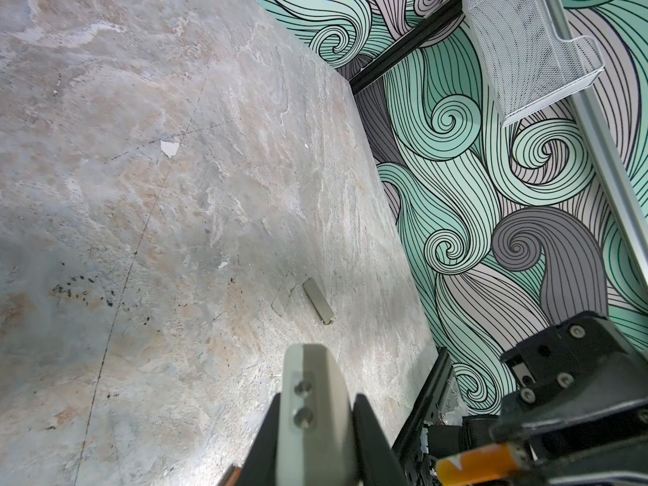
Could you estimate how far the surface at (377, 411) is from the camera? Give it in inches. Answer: Estimated at 15.3 in.
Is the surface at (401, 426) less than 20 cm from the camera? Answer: no
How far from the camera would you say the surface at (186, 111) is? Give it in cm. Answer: Looks like 28.2 cm.
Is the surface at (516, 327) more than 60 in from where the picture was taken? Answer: no
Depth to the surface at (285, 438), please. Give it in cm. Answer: Maybe 6.6 cm.
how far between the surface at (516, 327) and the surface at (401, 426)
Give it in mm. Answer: The distance is about 408 mm.
